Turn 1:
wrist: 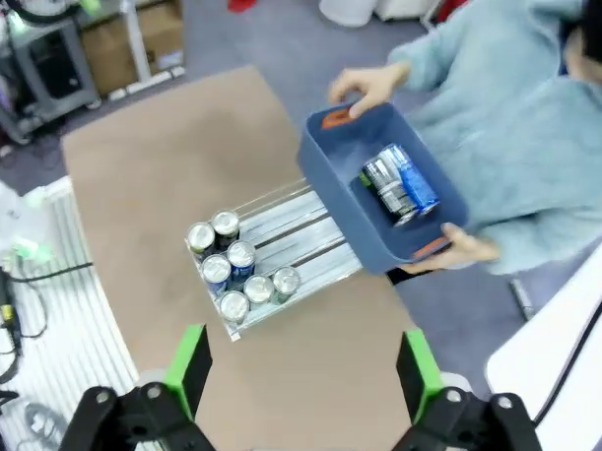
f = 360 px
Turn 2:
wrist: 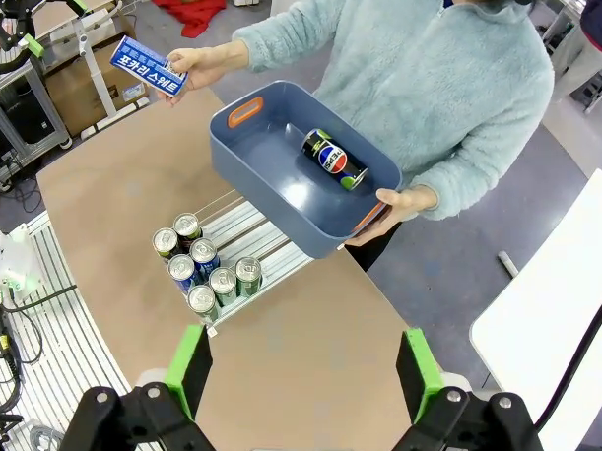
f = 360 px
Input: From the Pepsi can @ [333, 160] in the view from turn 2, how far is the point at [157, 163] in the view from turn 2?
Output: about 534 millimeters
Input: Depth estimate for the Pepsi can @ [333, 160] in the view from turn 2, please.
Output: about 591 millimeters
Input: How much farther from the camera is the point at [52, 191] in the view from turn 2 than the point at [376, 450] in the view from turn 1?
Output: 155 millimeters
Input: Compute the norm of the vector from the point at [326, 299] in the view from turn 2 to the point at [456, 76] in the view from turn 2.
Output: about 542 millimeters
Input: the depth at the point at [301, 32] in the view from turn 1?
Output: about 2281 millimeters
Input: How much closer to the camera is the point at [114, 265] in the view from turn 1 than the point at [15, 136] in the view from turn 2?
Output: 747 millimeters
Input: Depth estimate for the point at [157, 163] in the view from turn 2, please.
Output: about 889 millimeters
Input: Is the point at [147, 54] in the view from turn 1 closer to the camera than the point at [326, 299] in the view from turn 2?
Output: no
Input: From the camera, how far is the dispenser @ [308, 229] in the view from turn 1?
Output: about 815 millimeters
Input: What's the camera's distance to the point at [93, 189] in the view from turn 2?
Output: about 834 millimeters
